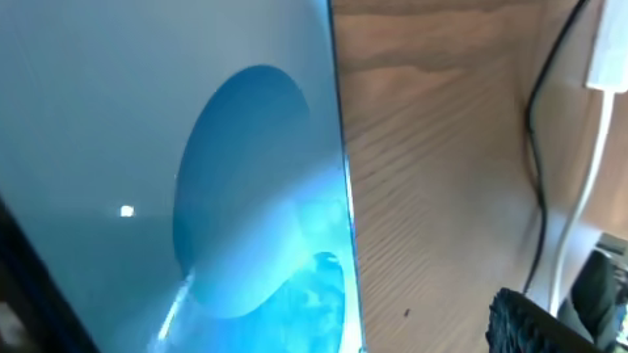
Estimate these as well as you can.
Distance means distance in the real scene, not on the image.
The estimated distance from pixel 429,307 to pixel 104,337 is 16.8 cm.
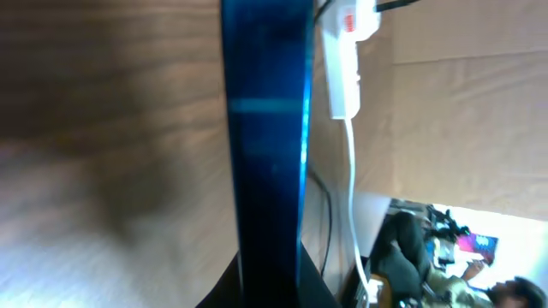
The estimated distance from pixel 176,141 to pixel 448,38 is 70.7 cm.
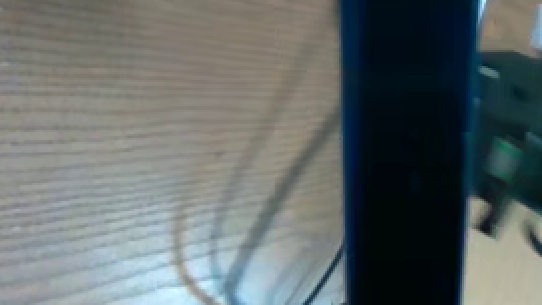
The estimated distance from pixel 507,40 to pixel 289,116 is 48.8 cm.
